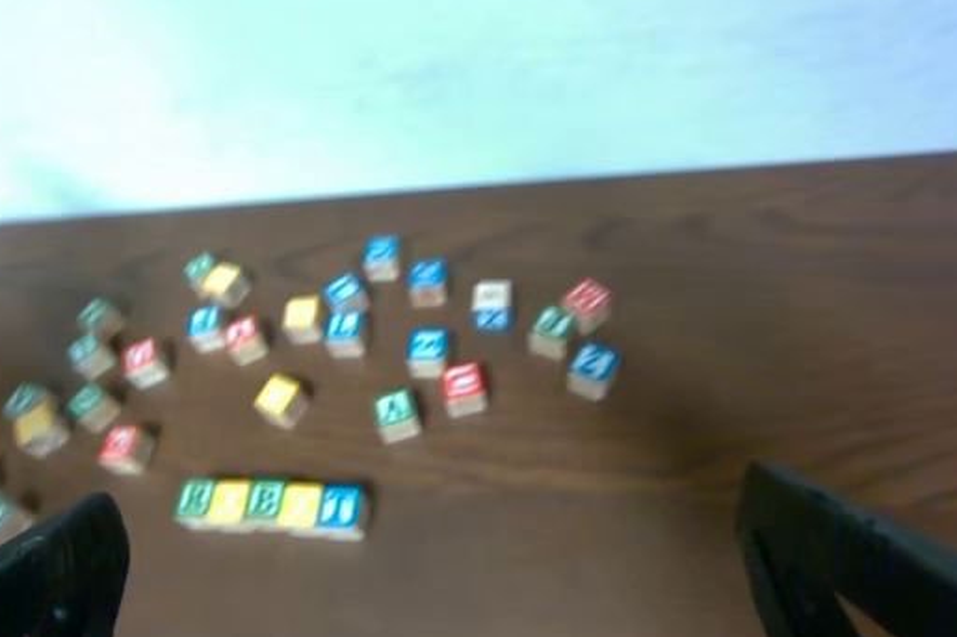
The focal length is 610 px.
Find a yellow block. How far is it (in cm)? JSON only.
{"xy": [303, 493], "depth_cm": 46.6}
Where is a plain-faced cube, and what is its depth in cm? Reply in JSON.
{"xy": [279, 403], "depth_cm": 51.8}
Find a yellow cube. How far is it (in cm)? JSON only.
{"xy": [300, 322], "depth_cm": 57.1}
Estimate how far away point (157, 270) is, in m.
0.70
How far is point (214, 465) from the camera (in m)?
0.53
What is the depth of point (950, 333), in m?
0.47
